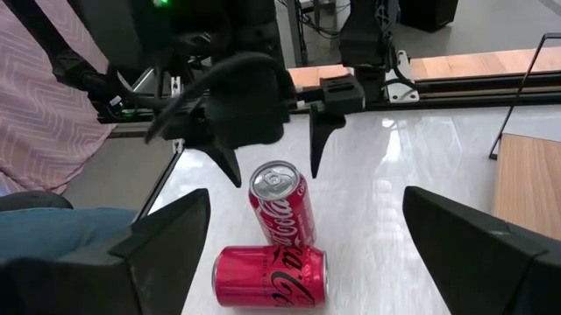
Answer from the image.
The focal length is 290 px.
What distance is the surface at 300,36 from the camera at? No need to be exact.
Approximately 1796 millimeters
How much distance separates the camera from the surface at 263,218? No need to be exact.
Approximately 299 millimeters
Which one is closer to the lens, the surface at 446,145 or the surface at 471,213, in this image?
The surface at 471,213
What is the depth value of the surface at 456,41? No need to be exact.
Approximately 2139 millimeters
